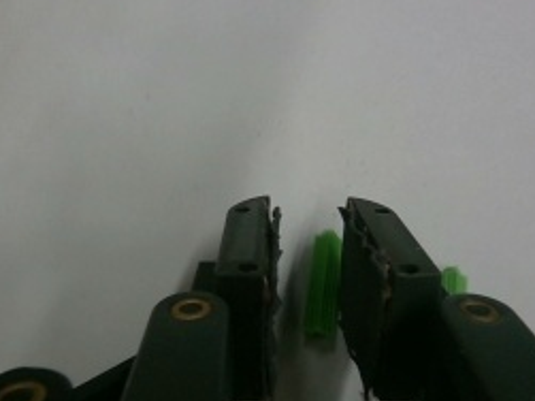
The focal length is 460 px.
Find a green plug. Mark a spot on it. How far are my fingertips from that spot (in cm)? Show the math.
Where the fingertips would meet: pixel (303, 253), depth ≈ 11.4 cm
Green plug: pixel (322, 284), depth ≈ 10.3 cm
Forward = object depth - fingertip depth = 10.3 - 11.4 = -1.1 cm
Right of the fingertips ≈ 0.3 cm
Down from the fingertips ≈ 0.6 cm
Straight-line distance = sqrt(forward^2 + right^2 + down^2) = sqrt((-1.1)^2 + 0.3^2 + 0.6^2) = 1.3 cm
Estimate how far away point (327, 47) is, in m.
0.145
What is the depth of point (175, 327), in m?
0.067
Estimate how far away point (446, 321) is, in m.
0.067
